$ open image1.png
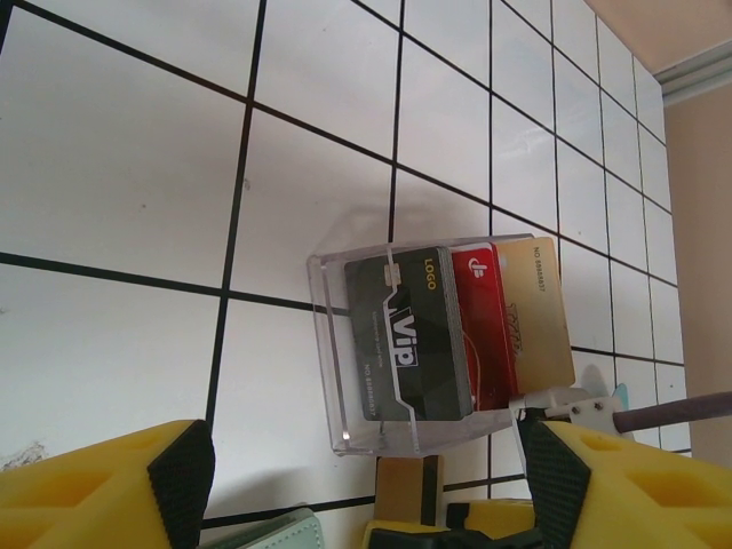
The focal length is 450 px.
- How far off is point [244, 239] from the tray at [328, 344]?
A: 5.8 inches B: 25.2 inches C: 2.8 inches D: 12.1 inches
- C: 2.8 inches
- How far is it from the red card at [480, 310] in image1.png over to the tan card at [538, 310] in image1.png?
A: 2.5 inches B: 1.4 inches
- B: 1.4 inches
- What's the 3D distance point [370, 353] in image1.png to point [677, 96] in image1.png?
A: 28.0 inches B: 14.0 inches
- A: 28.0 inches
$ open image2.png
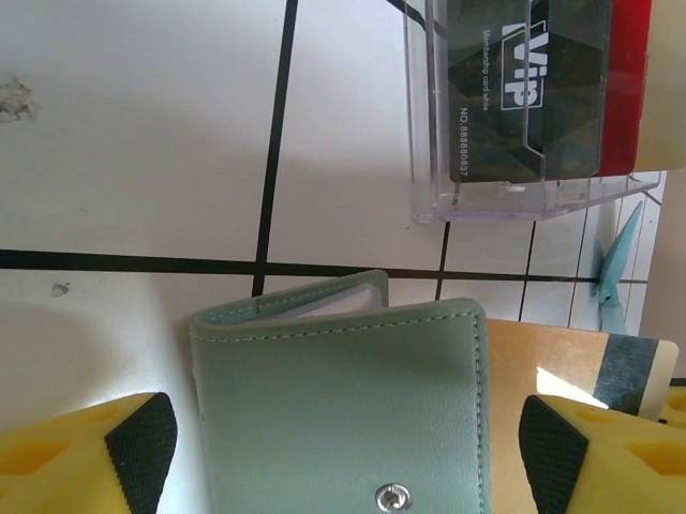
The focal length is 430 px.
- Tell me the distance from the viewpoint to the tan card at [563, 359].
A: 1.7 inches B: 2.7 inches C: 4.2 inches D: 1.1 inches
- C: 4.2 inches
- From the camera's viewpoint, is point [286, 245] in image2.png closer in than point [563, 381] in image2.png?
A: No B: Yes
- A: No
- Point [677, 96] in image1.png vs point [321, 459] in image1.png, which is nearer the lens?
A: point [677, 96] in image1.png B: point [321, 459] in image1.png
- B: point [321, 459] in image1.png
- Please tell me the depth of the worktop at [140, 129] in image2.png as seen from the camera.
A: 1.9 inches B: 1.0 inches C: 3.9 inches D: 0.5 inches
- C: 3.9 inches
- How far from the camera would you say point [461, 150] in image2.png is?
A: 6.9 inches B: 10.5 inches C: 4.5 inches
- A: 6.9 inches
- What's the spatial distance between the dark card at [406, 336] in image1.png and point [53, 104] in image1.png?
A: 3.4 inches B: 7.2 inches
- B: 7.2 inches
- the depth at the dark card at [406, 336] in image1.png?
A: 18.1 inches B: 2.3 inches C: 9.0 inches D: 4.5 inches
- C: 9.0 inches
